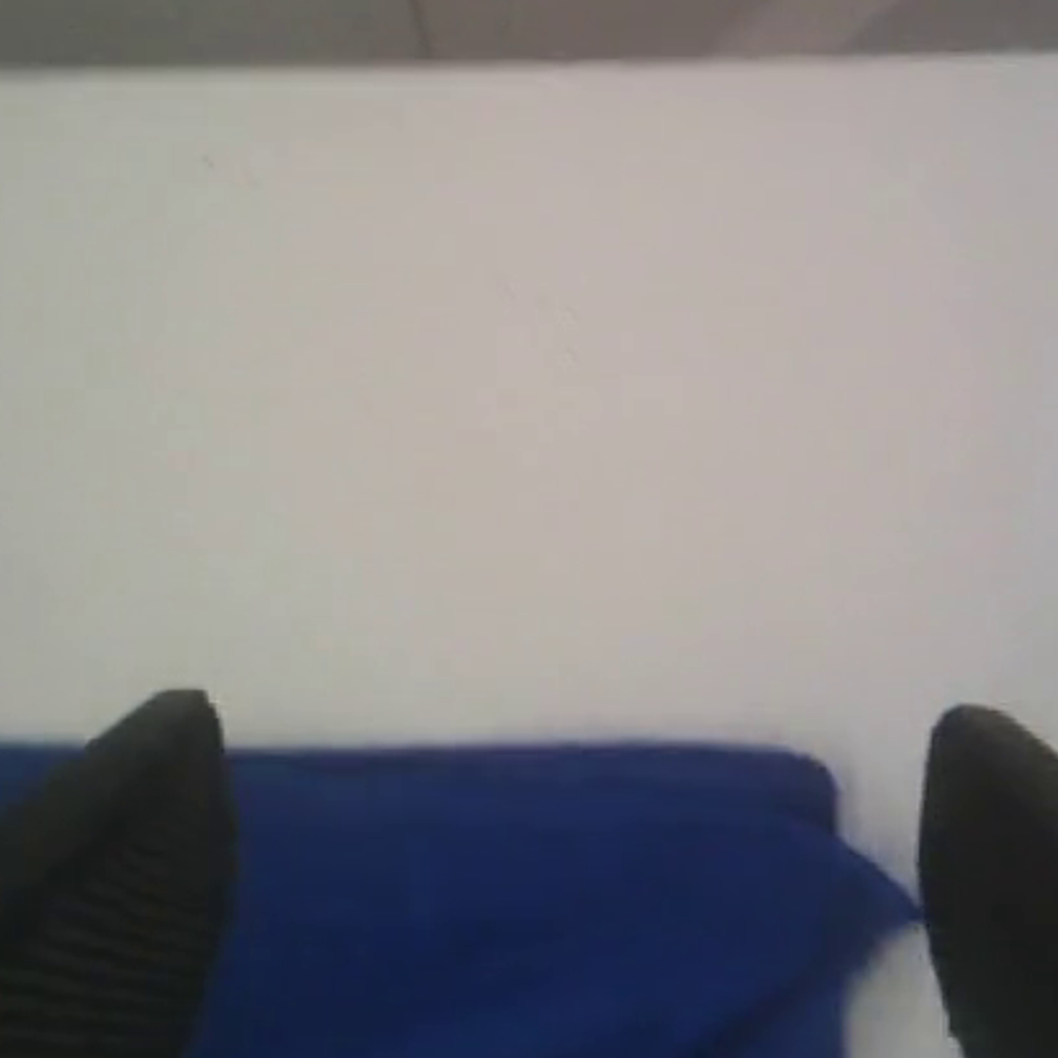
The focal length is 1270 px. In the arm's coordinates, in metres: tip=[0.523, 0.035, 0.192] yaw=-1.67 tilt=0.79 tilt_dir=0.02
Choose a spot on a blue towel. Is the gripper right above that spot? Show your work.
Blue towel: pixel (480, 928)
Going straight down, the gripper lands at: (650, 938)
Gap right in the image ≈ -0.039 m
Gap up in the image ≈ 0.001 m
Image right, in the arm's axes = (cos(yaw), sin(yaw)) = (cos(-1.67), sin(-1.67)) = (-0.099, -0.995)
Image up, in the arm's axes = (-sin(yaw), cos(yaw)) = (0.995, -0.099)
Move = gap right × image right + gap up × image up = -0.039 × (-0.099, -0.995) + 0.001 × (0.995, -0.099) = (0.005, 0.039) m
Goal = tip + move = (0.523, 0.035) + (0.005, 0.039) = (0.528, 0.074) m
Distance to move = √(0.005² + 0.039²) = 0.039 m
Lined up (within 0.02 m)? 0.039 ≥ 0.02, so no
